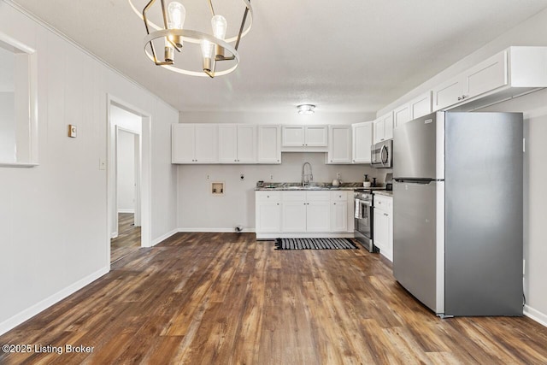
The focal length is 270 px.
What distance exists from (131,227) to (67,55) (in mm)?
4230

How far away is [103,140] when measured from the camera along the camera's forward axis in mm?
3156

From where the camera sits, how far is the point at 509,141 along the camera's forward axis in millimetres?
2186

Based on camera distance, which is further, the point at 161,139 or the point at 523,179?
the point at 161,139

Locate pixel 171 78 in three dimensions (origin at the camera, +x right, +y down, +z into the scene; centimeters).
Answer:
(-140, -143, 370)

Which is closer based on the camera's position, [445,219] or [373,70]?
[445,219]

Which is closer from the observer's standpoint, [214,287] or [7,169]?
[7,169]

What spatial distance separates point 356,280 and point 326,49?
250cm

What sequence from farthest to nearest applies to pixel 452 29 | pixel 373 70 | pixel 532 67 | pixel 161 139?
1. pixel 161 139
2. pixel 373 70
3. pixel 452 29
4. pixel 532 67

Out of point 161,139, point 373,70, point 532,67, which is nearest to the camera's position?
point 532,67

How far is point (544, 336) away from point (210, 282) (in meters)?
2.80

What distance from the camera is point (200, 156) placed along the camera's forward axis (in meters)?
5.30

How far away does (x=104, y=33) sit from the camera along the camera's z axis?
8.28 ft

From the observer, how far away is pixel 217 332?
198 centimetres

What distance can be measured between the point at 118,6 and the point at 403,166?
9.30 ft

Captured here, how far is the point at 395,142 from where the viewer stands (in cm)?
286

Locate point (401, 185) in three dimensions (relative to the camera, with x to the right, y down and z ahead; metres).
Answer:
(1.30, 0.03, 2.74)

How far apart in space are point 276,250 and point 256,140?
7.11ft

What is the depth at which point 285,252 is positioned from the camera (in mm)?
4109

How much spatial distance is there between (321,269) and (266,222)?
1801 mm

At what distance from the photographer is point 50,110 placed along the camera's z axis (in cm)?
243

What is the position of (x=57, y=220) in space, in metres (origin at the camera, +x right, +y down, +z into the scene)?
(-1.98, 0.35, 2.48)

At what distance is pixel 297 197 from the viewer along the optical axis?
4.92 metres
